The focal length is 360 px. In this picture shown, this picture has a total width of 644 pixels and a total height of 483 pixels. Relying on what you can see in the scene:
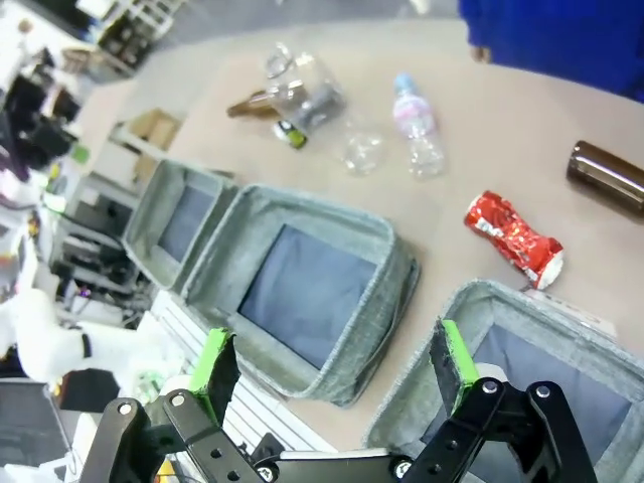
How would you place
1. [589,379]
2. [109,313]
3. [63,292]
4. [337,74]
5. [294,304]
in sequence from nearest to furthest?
[589,379], [294,304], [337,74], [63,292], [109,313]

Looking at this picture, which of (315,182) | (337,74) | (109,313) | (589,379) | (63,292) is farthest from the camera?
(109,313)

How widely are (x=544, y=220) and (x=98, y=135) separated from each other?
229.9 centimetres

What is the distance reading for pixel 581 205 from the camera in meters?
0.36

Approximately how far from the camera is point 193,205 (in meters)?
0.76

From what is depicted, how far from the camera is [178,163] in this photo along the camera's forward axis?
730mm

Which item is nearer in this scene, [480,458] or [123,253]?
[480,458]

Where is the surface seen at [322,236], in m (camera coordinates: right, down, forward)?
(0.000, -0.017, 0.541)

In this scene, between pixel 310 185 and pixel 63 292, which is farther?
pixel 63 292

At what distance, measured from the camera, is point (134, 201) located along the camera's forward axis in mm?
2189

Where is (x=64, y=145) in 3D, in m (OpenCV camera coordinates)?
(-0.364, -0.146, 0.413)

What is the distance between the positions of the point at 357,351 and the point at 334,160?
328 millimetres

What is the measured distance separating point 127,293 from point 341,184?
2.28 meters

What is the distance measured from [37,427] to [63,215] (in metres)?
2.33

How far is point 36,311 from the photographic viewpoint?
2.028 feet

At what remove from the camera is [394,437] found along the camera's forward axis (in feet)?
1.26

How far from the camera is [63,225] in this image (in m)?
1.78

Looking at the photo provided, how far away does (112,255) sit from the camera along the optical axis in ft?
7.16

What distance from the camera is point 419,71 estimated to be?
0.55 meters

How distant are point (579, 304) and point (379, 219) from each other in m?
0.25

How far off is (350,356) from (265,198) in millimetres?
304

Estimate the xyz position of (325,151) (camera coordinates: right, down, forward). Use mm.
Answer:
(5, -164, 603)

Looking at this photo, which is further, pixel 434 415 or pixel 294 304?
pixel 294 304
